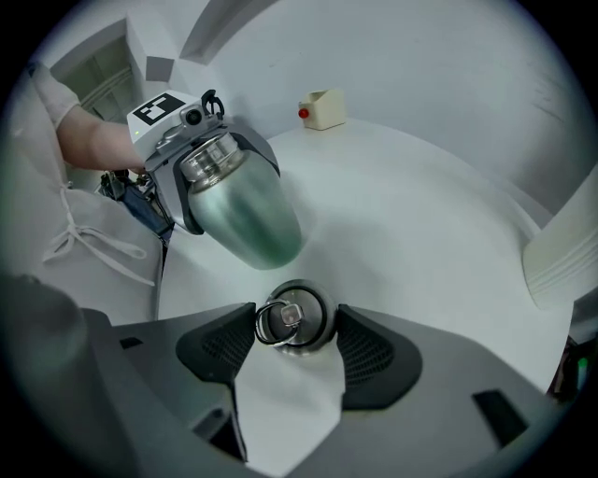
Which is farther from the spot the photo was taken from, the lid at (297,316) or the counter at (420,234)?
the counter

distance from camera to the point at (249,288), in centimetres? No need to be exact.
15 centimetres

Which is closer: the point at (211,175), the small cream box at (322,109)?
the point at (211,175)

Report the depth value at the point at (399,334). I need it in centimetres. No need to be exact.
4 centimetres

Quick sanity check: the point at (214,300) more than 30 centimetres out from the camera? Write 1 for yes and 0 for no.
0

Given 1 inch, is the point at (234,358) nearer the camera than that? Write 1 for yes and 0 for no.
0

